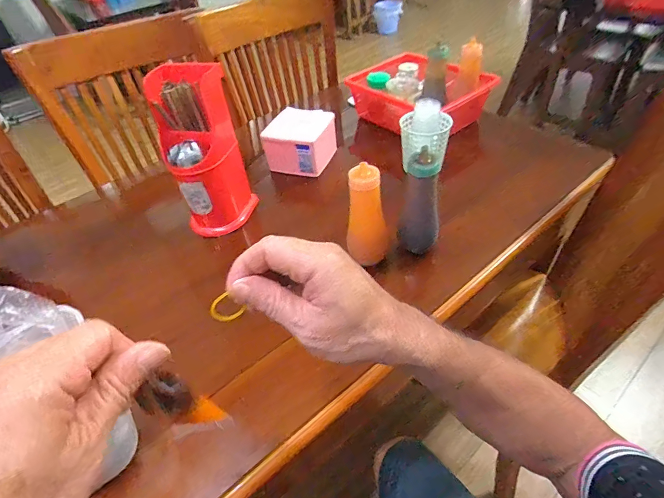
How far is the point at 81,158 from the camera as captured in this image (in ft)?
3.202

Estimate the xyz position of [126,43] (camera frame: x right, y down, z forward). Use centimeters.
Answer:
(-49.7, -49.6, 90.5)

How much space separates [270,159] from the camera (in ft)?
2.718

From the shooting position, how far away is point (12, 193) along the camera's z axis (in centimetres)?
102.8

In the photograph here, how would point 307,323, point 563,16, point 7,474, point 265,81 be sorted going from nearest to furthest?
point 7,474 → point 307,323 → point 265,81 → point 563,16

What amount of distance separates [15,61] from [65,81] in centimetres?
9.2

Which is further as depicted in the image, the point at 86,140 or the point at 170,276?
the point at 170,276

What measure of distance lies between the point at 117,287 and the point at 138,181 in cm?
33.5

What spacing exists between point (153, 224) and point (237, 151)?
59.3 centimetres

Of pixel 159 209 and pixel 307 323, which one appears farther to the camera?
pixel 159 209

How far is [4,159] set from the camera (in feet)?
3.253

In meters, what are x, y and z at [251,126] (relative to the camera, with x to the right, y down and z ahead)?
(-0.237, -0.358, 1.095)

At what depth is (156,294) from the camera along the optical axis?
118.9 cm

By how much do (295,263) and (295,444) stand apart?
308mm

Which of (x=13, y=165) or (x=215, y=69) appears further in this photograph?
(x=13, y=165)

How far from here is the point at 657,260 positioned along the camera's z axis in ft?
1.784

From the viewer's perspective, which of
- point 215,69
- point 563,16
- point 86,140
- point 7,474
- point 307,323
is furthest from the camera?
point 563,16

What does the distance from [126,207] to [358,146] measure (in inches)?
27.63

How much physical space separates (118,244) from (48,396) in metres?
1.098

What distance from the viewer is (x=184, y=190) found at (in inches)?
25.85

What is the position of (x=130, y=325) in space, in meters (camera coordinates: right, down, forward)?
(-0.630, 0.239, 1.174)

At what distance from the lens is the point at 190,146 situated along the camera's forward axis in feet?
2.029

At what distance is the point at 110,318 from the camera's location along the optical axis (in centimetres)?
114.6
